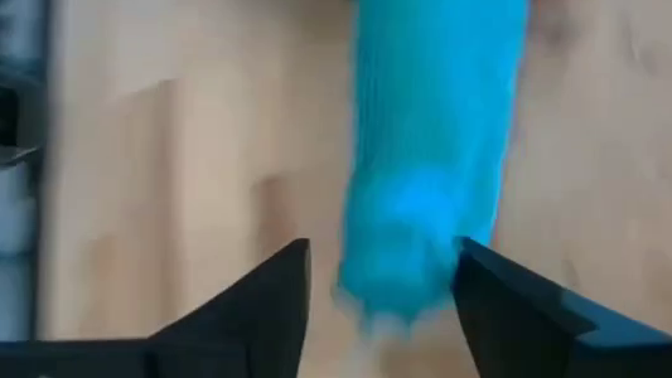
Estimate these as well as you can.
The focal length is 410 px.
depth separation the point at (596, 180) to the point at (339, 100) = 3.7cm
